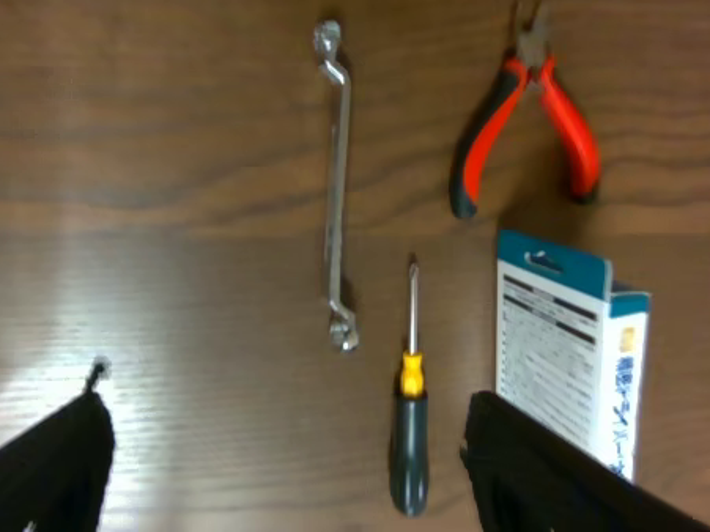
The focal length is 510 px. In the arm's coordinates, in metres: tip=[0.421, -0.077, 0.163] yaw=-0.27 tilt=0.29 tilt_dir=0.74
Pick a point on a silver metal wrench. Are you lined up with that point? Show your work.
Silver metal wrench: pixel (343, 329)
Where the gripper would land: (233, 253)
Error right in the image ~ 0.060 m
Error up in the image ~ -0.044 m
Image right, in the arm's axes = (cos(yaw), sin(yaw)) = (cos(-0.27), sin(-0.27)) = (0.964, -0.267)
Image up, in the arm's axes = (-sin(yaw), cos(yaw)) = (0.267, 0.964)
Move = error right * image right + error up * image up = 0.060 * (0.964, -0.267) + (-0.044) * (0.267, 0.964) = (0.046, -0.058) m
Target = tip + move = (0.421, -0.077) + (0.046, -0.058) = (0.467, -0.135) m
Distance to move = sqrt(0.046**2 + (-0.058)**2) = 0.074 m
Lined up (within 0.02 m)? 0.074 >= 0.02, so no
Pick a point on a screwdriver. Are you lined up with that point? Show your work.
Screwdriver: pixel (410, 455)
Where the gripper would land: (233, 253)
Error right in the image ~ 0.096 m
Error up in the image ~ -0.115 m
Image right, in the arm's axes = (cos(yaw), sin(yaw)) = (cos(-0.27), sin(-0.27)) = (0.964, -0.267)
Image up, in the arm's axes = (-sin(yaw), cos(yaw)) = (0.267, 0.964)
Move = error right * image right + error up * image up = 0.096 * (0.964, -0.267) + (-0.115) * (0.267, 0.964) = (0.062, -0.136) m
Target = tip + move = (0.421, -0.077) + (0.062, -0.136) = (0.483, -0.213) m
Distance to move = sqrt(0.062**2 + (-0.136)**2) = 0.149 m
Lined up (within 0.02 m)? 0.149 >= 0.02, so no
